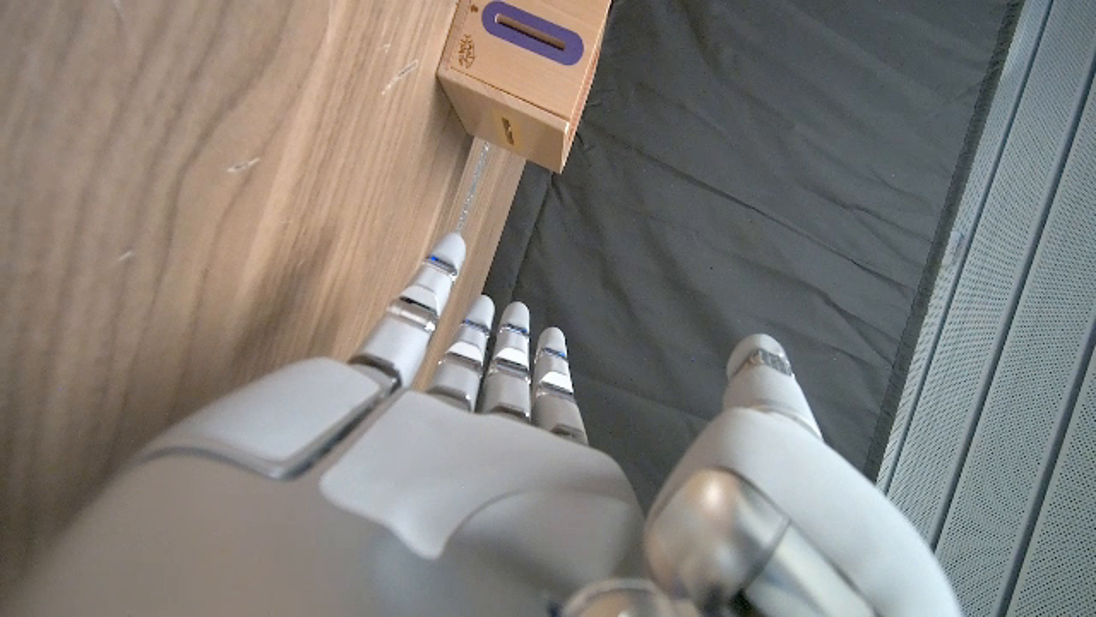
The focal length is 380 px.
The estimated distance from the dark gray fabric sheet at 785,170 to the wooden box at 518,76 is 687 mm.
